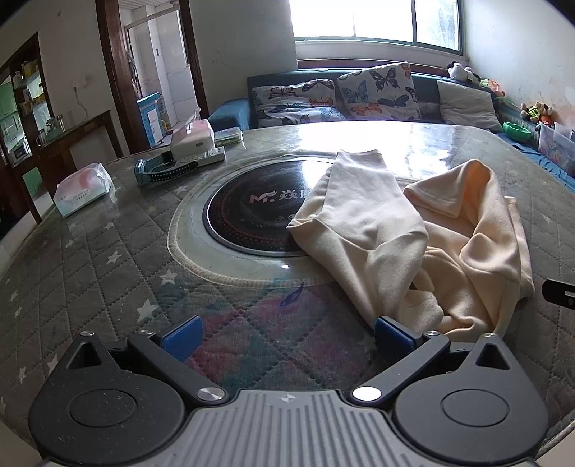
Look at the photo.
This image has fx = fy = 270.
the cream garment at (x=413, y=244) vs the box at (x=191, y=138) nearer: The cream garment.
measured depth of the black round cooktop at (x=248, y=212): 33.9 centimetres.
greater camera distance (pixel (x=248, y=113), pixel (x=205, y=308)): Pixel (x=248, y=113).
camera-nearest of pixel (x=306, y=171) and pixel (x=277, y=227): Pixel (x=277, y=227).
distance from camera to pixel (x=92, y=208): 41.9 centimetres.
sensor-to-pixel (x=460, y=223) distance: 26.3 centimetres.
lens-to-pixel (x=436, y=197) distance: 28.3 centimetres.
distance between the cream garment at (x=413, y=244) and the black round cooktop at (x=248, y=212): 21.8 centimetres.
